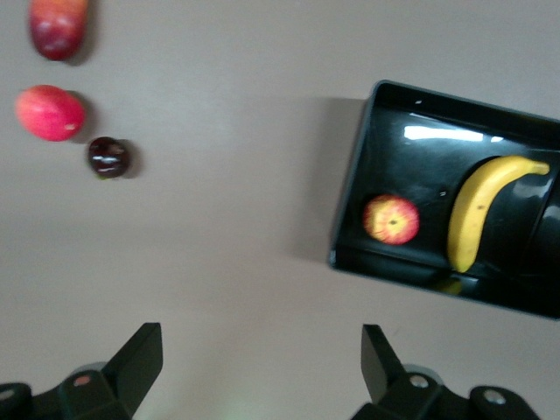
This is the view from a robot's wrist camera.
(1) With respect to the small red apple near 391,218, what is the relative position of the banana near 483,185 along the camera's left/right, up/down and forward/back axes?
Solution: 0.132 meters to the right, 0.045 meters up, 0.010 meters forward
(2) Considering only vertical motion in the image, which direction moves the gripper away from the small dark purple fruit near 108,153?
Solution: Down
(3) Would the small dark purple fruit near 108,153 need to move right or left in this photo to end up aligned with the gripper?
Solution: Right
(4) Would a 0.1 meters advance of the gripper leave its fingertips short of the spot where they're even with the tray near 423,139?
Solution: Yep
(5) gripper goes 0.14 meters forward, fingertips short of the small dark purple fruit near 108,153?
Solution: Yep
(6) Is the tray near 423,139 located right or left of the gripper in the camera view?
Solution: Right
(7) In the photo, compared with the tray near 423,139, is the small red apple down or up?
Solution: Down
